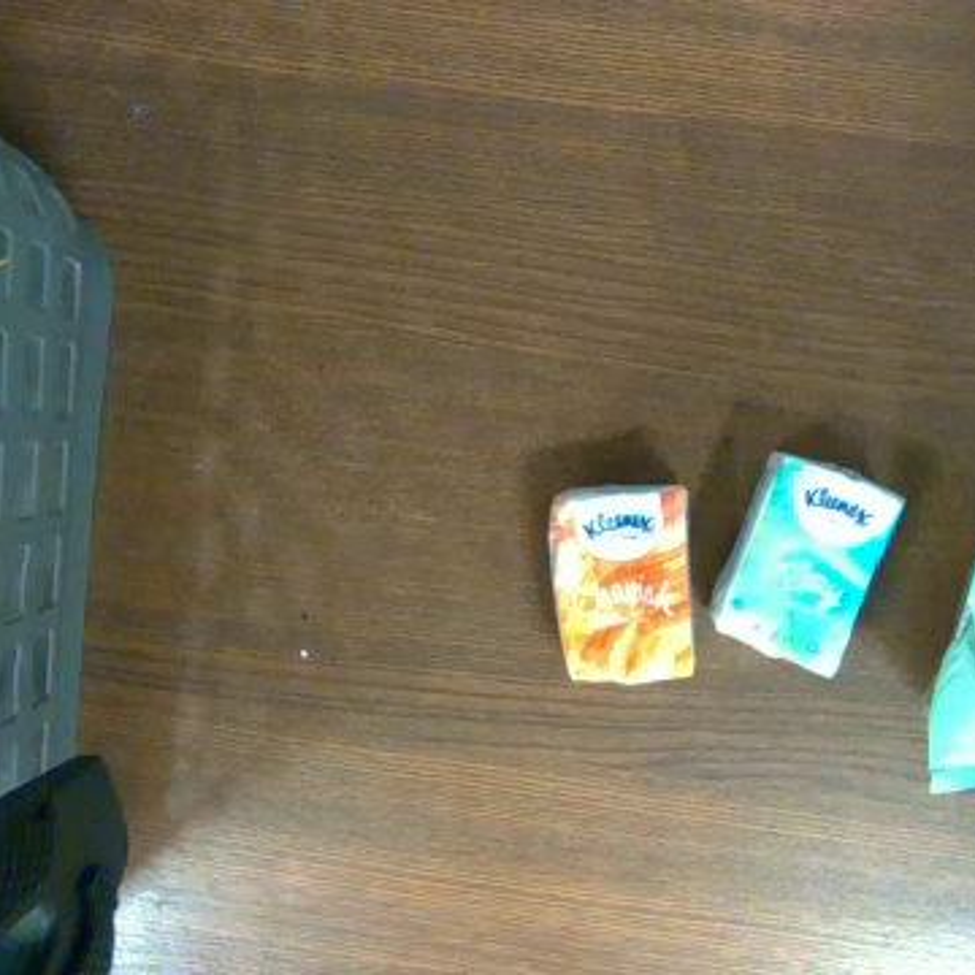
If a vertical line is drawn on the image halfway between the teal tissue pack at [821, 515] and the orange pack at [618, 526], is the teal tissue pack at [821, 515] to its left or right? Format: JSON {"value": "right"}
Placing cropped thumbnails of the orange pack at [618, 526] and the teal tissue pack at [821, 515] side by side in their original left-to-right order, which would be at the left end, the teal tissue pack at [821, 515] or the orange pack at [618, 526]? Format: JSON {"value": "the orange pack"}
